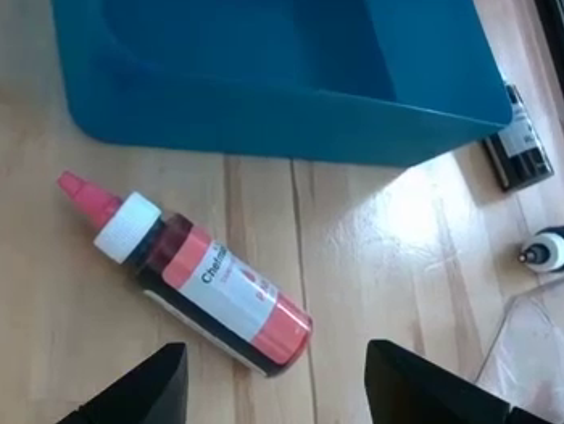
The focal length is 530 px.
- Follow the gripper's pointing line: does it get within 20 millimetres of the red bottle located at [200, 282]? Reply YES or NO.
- NO.
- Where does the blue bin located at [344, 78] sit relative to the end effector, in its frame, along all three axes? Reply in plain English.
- The fingertips will meet the blue bin after a gripper-frame move of 57 millimetres right, 60 millimetres up and 275 millimetres forward.
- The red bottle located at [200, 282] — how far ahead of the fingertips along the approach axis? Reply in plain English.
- Ignoring sideways offset, the red bottle located at [200, 282] is ahead of the fingertips along the approach axis by 95 millimetres.
